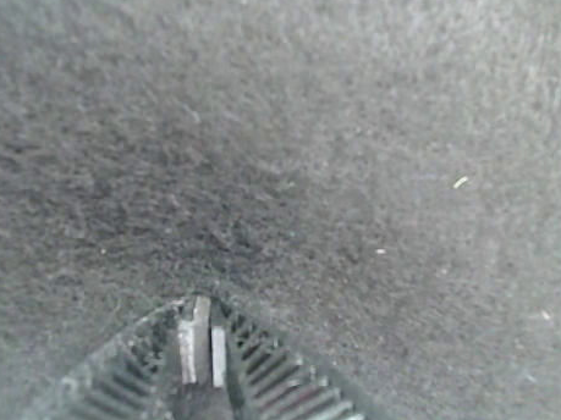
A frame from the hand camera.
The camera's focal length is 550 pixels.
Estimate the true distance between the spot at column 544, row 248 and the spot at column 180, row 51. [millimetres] 79
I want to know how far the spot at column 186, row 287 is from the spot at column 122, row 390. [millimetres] 25
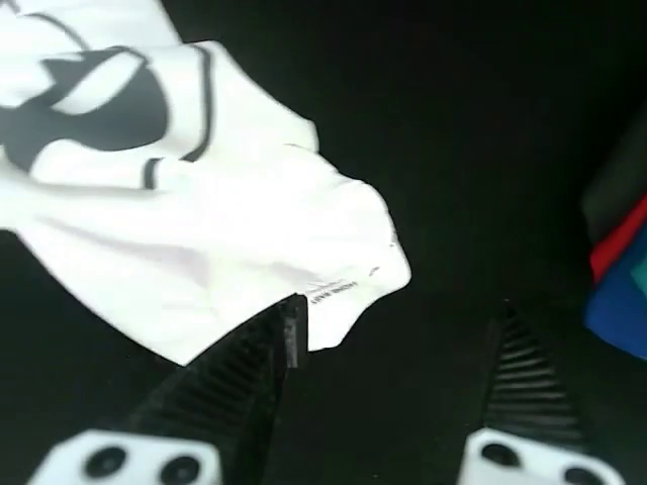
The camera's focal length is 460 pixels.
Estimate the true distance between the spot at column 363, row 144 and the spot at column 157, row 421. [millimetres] 160
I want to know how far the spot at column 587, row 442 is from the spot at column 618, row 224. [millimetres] 164
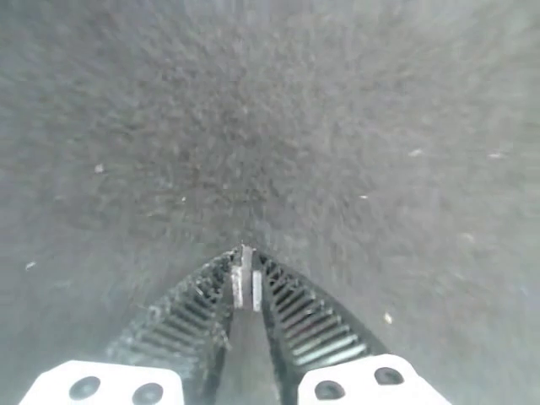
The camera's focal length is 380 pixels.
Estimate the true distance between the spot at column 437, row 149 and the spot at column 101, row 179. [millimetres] 99
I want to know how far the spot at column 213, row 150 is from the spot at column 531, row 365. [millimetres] 137
